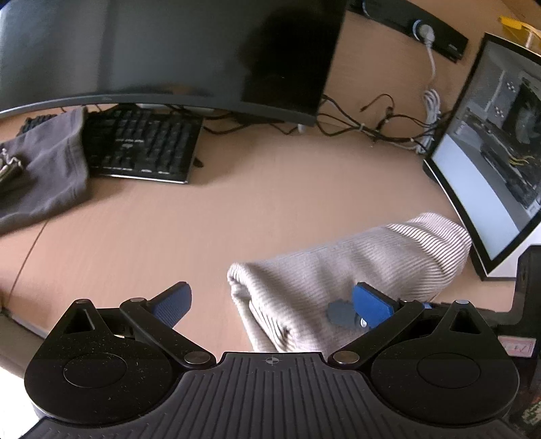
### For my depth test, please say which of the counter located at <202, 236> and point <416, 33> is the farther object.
The farther one is point <416, 33>.

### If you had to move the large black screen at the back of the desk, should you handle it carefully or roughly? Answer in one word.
Carefully

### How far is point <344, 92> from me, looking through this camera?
Around 19.9 in.

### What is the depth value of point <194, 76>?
I'd estimate 12.6 in.

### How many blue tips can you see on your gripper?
Two blue tips

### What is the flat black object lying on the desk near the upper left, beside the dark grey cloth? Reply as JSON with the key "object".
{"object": "keyboard"}

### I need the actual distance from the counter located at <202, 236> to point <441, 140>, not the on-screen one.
That's roughly 22.7 in.

